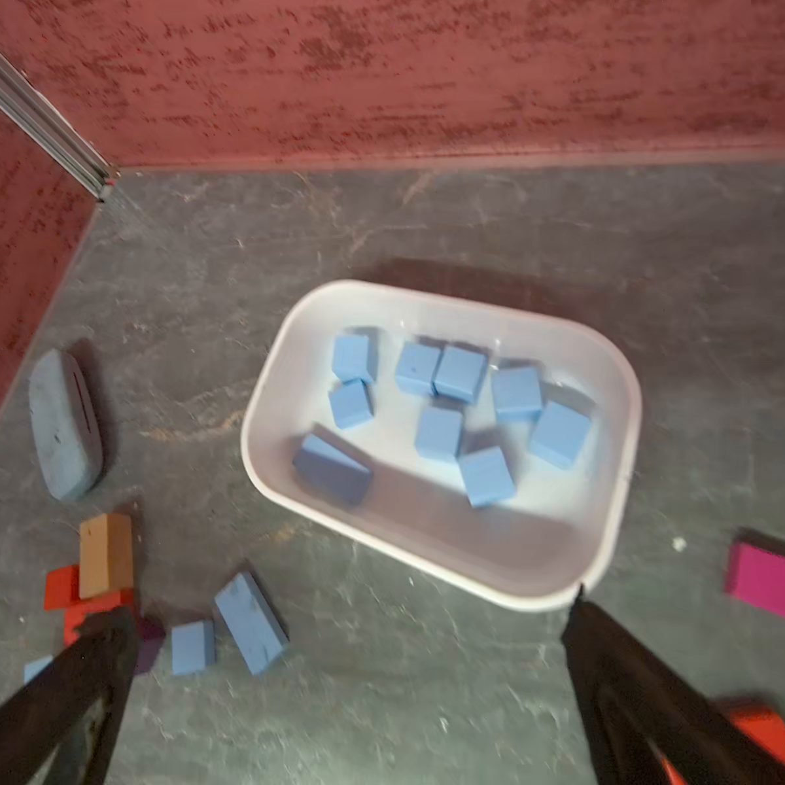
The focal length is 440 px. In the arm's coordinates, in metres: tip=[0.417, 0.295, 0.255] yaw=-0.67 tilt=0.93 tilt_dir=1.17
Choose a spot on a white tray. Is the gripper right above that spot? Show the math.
White tray: at (404, 553)
Spot straight below the gripper: (465, 610)
Error right in the image: about -0.026 m
Error up in the image: about 0.029 m
Image right, in the arm's axes = (cos(yaw), sin(yaw)) = (cos(-0.67), sin(-0.67)) = (0.784, -0.621)
Image up, in the arm's axes = (-sin(yaw), cos(yaw)) = (0.621, 0.784)
Move = error right * image right + error up * image up = -0.026 * (0.784, -0.621) + 0.029 * (0.621, 0.784) = (-0.002, 0.039) m
Goal = tip + move = (0.417, 0.295) + (-0.002, 0.039) = (0.415, 0.334) m
Distance to move = sqrt((-0.002)^2 + 0.039^2) = 0.039 m
Lined up (within 0.02 m)? 0.039 >= 0.02, so no
